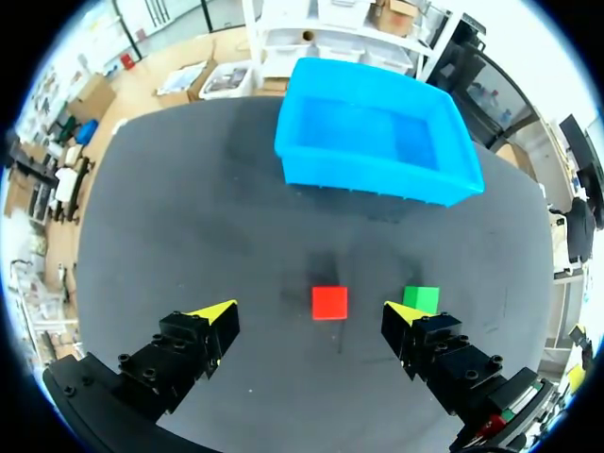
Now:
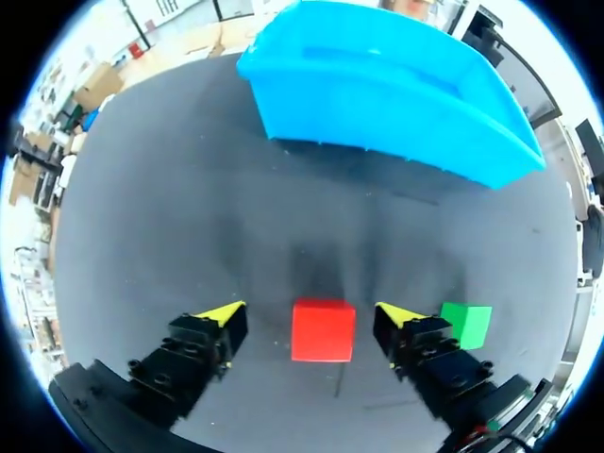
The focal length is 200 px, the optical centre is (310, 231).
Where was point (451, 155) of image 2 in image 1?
[409, 189]
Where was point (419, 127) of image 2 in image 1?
[384, 177]
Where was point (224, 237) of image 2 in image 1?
[261, 251]
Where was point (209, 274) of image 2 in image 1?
[252, 276]
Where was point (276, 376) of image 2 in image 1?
[299, 342]
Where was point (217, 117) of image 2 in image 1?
[242, 161]
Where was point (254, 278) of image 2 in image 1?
[283, 277]
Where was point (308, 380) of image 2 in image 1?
[320, 343]
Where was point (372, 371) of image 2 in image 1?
[362, 335]
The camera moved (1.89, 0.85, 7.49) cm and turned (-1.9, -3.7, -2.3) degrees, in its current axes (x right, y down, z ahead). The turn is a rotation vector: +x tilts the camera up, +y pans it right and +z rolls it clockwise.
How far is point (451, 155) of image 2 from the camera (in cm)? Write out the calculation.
In image 1: (409, 189)
Lens distortion: too large to triangulate
Estimated depth ≈ 11.1 cm
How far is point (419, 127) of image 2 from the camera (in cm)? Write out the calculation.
In image 1: (384, 177)
Lens distortion: too large to triangulate
Estimated depth ≈ 9.5 cm
